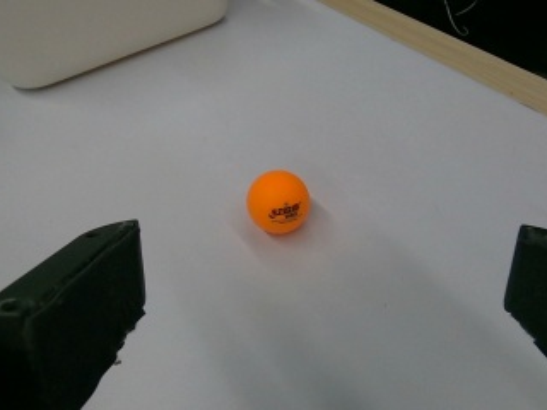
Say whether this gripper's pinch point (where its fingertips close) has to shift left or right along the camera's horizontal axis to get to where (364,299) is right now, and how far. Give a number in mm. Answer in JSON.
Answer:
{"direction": "right", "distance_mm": 40}

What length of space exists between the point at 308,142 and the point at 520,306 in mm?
232

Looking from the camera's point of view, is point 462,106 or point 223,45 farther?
point 223,45

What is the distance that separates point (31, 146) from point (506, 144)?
0.38 m

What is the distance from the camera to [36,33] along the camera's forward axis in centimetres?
31.1

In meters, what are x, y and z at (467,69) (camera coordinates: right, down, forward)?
(0.213, -0.149, 0.398)

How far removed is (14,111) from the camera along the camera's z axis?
0.33 metres

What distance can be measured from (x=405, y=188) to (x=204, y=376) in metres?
0.18

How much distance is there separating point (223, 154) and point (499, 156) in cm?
21.6

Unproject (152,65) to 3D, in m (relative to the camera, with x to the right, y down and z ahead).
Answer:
(-0.120, -0.139, 0.373)

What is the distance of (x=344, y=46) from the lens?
389 mm

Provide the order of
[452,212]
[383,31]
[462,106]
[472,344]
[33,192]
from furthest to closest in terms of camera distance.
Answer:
1. [383,31]
2. [462,106]
3. [33,192]
4. [452,212]
5. [472,344]

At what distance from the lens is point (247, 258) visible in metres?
0.23

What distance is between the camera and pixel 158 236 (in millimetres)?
246

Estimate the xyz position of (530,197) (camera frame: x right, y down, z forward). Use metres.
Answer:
(0.183, -0.005, 0.257)

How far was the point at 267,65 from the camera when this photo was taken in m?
0.37

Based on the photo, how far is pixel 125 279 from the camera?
0.07 m

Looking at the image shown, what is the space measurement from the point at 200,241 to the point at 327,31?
0.29 m

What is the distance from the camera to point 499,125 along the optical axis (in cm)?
30.5

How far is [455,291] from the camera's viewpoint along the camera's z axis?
0.706 feet

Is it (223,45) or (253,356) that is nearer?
(253,356)

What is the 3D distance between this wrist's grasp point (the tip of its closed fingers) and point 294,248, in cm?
12.7

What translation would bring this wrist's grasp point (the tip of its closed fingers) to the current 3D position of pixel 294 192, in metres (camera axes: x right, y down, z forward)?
(0.000, -0.014, 0.109)

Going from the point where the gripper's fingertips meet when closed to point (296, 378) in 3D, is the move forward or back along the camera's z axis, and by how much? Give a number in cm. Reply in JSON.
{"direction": "forward", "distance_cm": 7.7}

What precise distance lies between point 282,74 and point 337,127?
0.299 feet

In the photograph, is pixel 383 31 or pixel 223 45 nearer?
pixel 223 45

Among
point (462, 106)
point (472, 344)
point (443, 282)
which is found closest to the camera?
point (472, 344)
